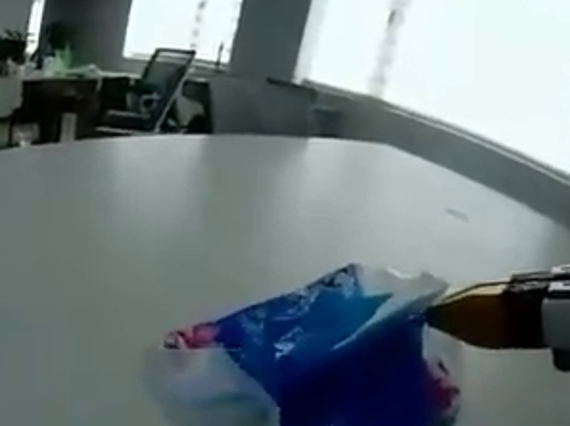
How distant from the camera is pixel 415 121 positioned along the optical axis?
2.045 metres

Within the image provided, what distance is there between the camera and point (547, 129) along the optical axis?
61.58 inches

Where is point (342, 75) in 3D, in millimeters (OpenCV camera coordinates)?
(342, -850, 2401)

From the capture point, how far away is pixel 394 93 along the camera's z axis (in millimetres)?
2164

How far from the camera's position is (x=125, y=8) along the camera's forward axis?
3.858 m

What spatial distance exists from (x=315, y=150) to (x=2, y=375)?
29.75 inches

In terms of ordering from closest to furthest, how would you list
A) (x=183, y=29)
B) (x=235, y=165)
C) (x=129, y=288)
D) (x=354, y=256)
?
1. (x=129, y=288)
2. (x=354, y=256)
3. (x=235, y=165)
4. (x=183, y=29)

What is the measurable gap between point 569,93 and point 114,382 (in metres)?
1.966

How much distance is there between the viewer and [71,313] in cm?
26.9

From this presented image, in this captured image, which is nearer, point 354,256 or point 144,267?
point 144,267

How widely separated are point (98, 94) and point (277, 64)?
1212mm

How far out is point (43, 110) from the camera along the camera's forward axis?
2.447 m

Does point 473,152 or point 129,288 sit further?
point 473,152

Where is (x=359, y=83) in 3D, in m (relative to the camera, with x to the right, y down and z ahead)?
(0.432, -0.778, 2.319)

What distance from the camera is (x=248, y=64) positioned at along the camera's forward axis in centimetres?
287.4

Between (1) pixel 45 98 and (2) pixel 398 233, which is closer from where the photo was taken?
(2) pixel 398 233

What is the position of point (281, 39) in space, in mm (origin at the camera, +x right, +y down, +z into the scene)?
(-32, -1198, 2632)

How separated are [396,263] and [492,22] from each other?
6.083 ft

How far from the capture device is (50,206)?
0.433 metres

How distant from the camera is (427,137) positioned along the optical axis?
2.007 metres

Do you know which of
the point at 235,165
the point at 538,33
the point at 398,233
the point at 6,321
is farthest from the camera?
the point at 538,33

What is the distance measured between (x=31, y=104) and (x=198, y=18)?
1526 mm

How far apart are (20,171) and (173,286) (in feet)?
1.316
